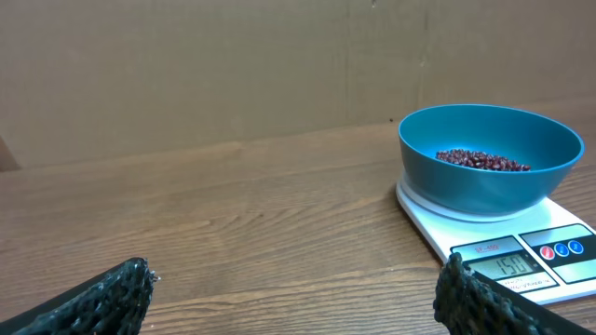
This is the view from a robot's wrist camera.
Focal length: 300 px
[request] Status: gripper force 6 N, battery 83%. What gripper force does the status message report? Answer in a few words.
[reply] 6 N
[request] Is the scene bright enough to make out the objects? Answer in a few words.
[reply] Yes, it's well lit.
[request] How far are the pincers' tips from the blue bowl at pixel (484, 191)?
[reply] about 24.2 centimeters
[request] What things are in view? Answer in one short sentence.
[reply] A blue bowl of small dark red beans sits on a white digital scale on a wooden table, with the gripper's dark fingers at the bottom edge.
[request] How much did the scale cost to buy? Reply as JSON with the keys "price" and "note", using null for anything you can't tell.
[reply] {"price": null, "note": "The photo doesn't show what the scale cost."}
